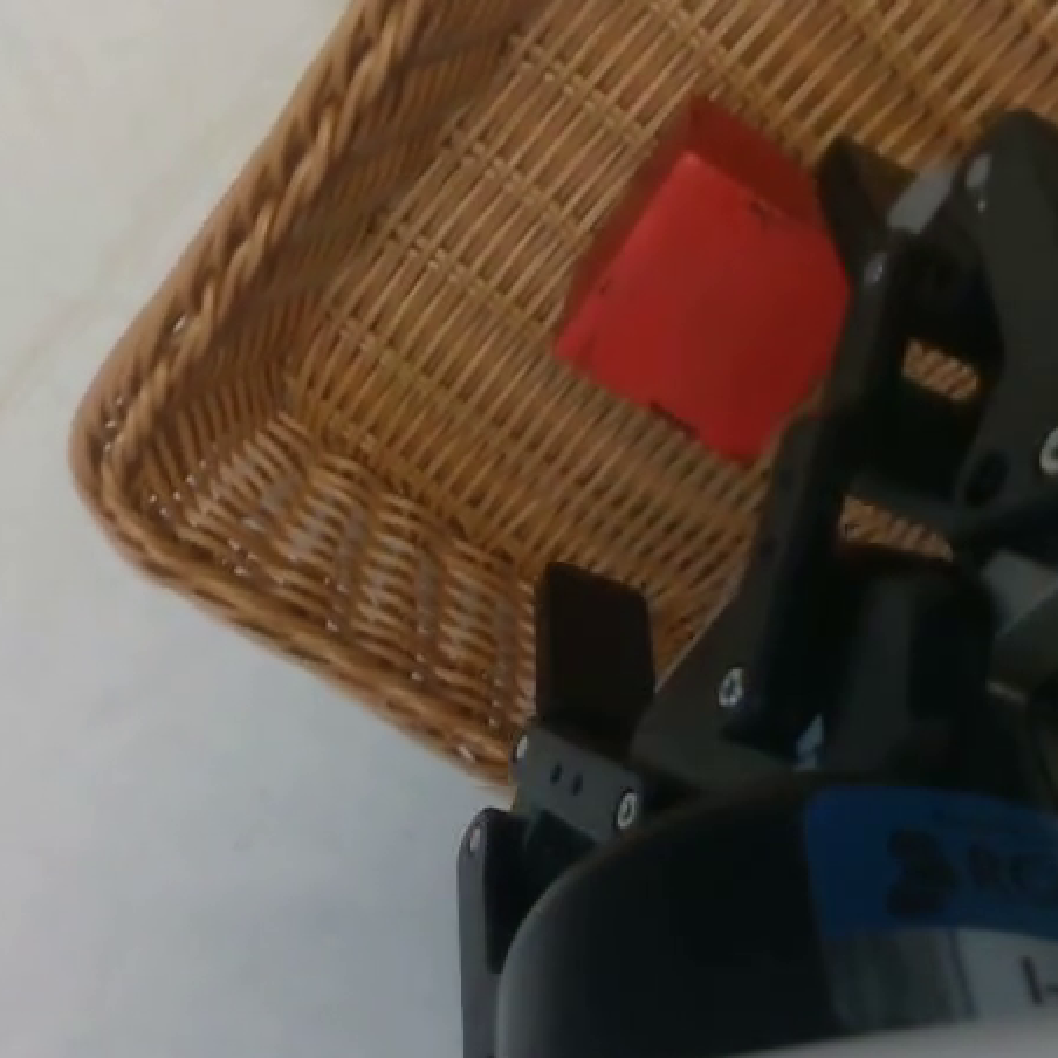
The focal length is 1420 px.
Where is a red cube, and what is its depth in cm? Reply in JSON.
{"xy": [701, 305], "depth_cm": 29.0}
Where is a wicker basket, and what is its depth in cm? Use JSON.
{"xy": [244, 443], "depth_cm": 35.9}
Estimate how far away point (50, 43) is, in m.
0.341
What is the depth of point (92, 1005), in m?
0.538
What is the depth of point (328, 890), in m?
0.490
